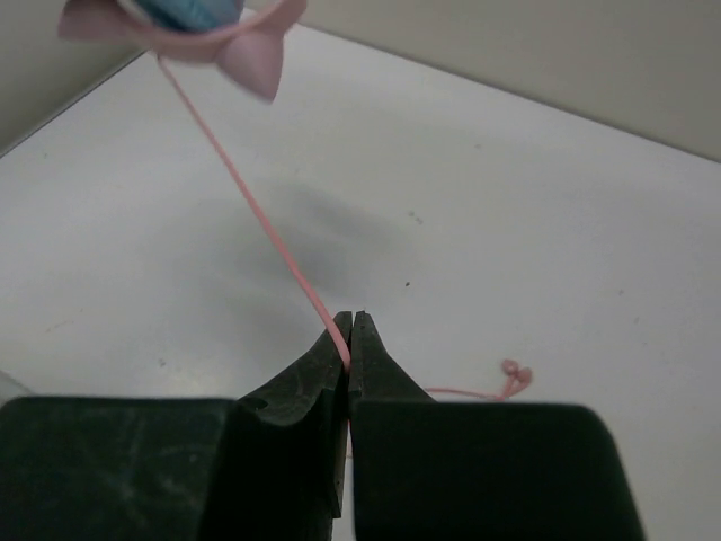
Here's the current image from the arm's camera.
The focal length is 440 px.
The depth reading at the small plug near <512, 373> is 0.46 m.
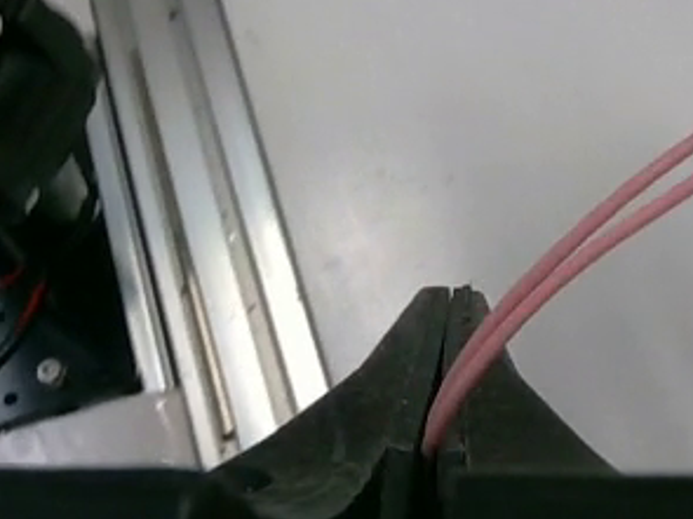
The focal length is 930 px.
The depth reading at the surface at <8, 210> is 0.37 m.
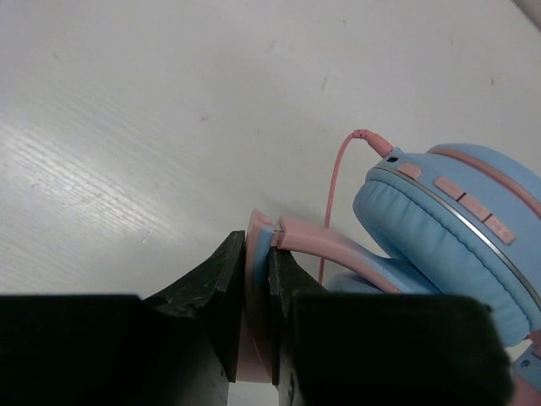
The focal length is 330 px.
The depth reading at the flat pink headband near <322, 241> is 0.12 m.
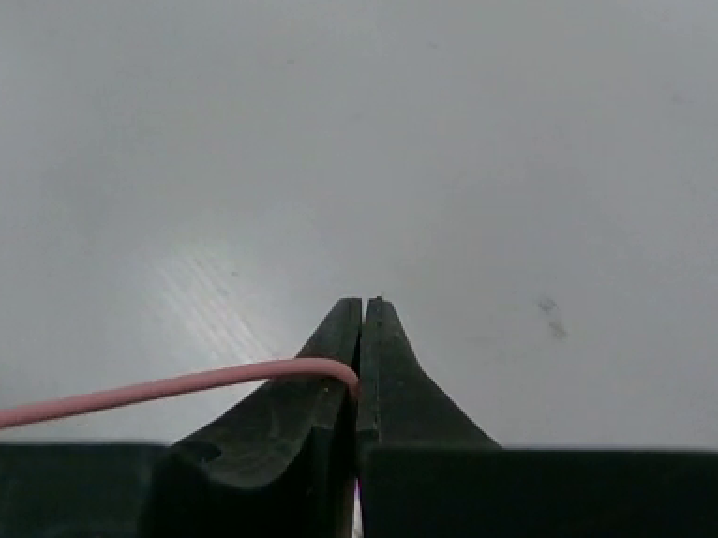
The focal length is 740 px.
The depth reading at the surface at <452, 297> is 0.41 m.
